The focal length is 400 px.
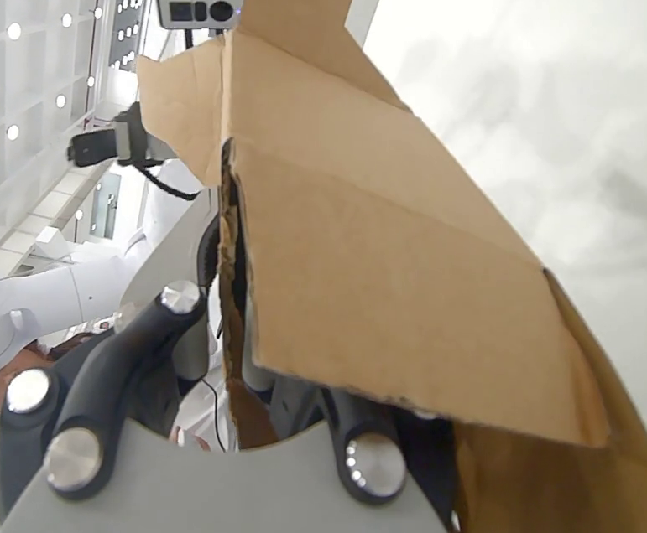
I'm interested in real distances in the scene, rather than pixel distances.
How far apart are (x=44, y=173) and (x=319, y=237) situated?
6.767 m

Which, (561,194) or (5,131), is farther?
(5,131)

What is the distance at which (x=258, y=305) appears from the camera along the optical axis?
2.67 inches

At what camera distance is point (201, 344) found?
0.278 ft

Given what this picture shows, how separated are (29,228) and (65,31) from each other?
2991mm

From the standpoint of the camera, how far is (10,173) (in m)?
4.720

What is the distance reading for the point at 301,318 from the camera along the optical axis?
0.231ft

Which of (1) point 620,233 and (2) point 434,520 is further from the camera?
(1) point 620,233

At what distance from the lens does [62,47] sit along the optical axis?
4829 millimetres

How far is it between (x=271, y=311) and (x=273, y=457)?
0.022 metres

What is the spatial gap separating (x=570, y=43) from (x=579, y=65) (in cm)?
2.0

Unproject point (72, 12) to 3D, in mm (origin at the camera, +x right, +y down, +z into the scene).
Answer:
(-3694, -3724, 4770)

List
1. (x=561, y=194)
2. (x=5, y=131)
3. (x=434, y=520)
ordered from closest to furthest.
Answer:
(x=434, y=520)
(x=561, y=194)
(x=5, y=131)

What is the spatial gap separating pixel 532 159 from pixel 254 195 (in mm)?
266

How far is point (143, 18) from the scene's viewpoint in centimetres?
514.2

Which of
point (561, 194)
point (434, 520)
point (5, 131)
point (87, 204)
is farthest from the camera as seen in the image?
point (87, 204)

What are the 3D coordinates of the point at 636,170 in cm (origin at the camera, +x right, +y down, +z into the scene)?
(16.2, -4.9, 22.1)

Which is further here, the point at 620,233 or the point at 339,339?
the point at 620,233

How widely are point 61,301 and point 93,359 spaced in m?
0.539

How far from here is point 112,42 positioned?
5284mm

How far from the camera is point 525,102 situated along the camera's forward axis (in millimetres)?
290

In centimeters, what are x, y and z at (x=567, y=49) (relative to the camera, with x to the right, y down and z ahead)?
(16.1, -13.9, 25.9)

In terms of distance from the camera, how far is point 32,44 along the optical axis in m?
4.296
